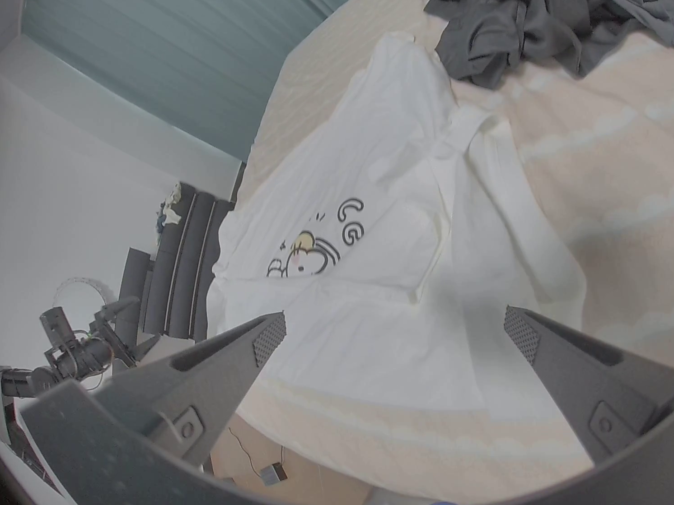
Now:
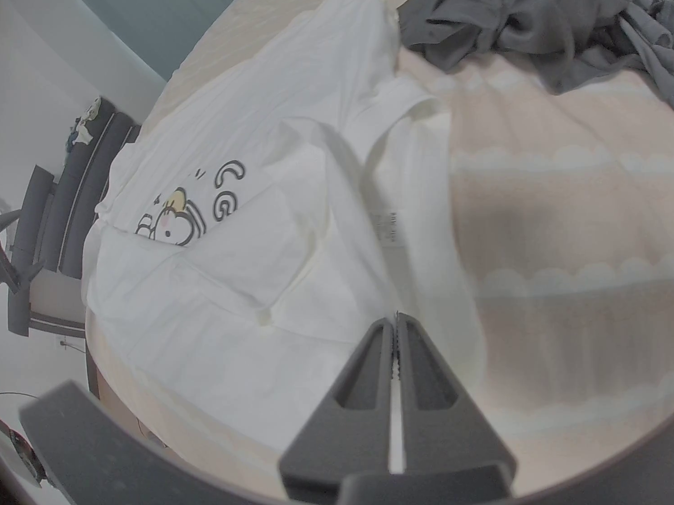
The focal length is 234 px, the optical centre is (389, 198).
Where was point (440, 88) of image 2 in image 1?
[493, 104]
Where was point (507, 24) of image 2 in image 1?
[525, 38]
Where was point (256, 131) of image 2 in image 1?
[361, 174]
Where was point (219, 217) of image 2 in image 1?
[350, 242]
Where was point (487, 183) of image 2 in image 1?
[550, 162]
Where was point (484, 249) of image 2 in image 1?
[563, 208]
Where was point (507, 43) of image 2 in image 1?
[530, 52]
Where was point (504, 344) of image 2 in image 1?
[597, 273]
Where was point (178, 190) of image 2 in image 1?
[303, 233]
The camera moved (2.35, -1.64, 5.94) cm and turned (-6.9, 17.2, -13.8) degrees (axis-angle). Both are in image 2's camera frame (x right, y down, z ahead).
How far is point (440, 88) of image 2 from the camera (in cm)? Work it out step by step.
Same point in image 1: (493, 104)
Lens distortion: too large to triangulate
Depth ≈ 17.9 cm
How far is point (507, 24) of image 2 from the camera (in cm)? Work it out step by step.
Same point in image 1: (525, 38)
Lens distortion: too large to triangulate
Depth ≈ 14.7 cm
